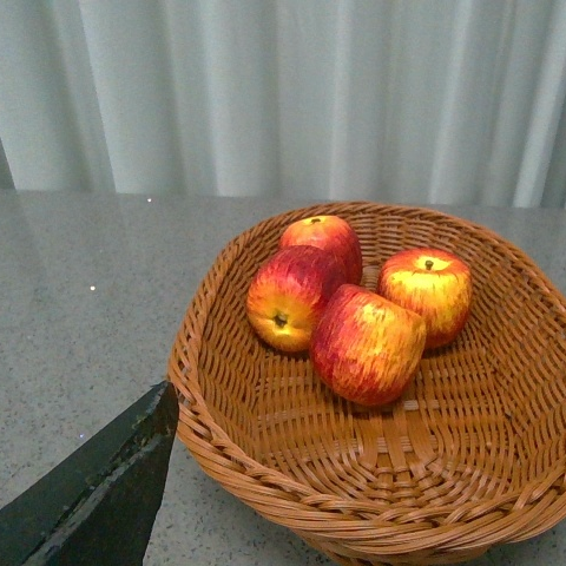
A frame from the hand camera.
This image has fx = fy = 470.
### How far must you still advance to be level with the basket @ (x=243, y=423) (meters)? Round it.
0.11 meters

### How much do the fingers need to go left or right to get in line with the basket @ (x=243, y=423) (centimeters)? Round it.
5 centimeters to the left

